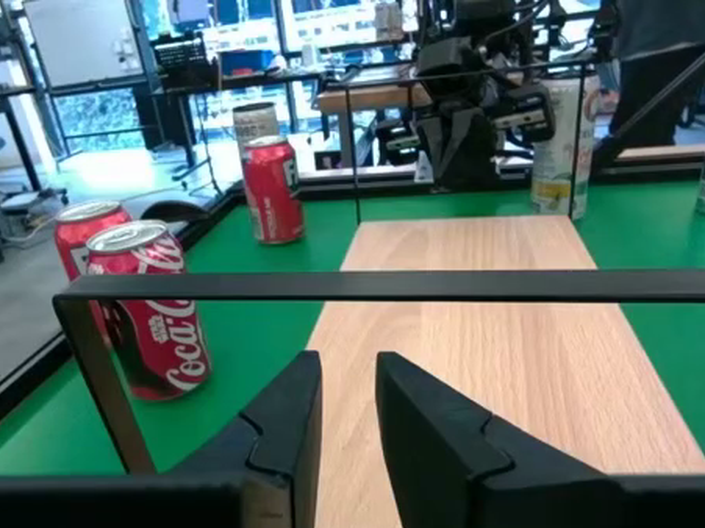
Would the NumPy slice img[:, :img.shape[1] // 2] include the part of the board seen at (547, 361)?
no
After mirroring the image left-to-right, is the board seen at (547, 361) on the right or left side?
left
